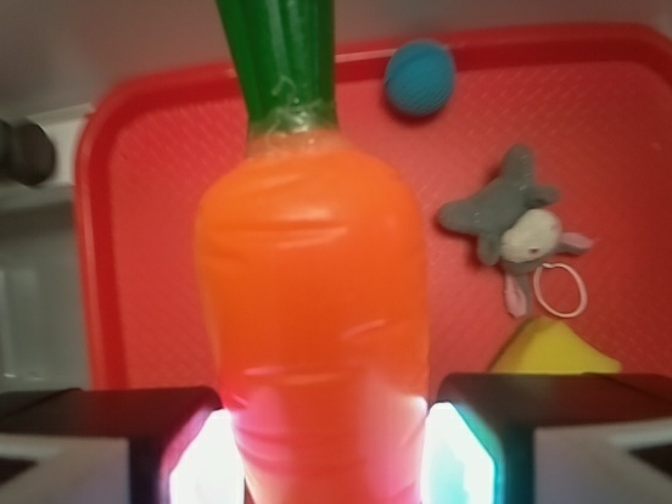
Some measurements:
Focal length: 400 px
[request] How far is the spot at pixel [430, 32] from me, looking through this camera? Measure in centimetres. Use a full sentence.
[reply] From the viewpoint of this photo, the spot at pixel [430, 32] is 24.3 centimetres away.
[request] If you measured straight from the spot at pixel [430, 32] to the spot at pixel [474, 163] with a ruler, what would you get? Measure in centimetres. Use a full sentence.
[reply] distance from the spot at pixel [430, 32] to the spot at pixel [474, 163] is roughly 8.3 centimetres
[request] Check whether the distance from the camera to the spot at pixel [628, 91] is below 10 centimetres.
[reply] No
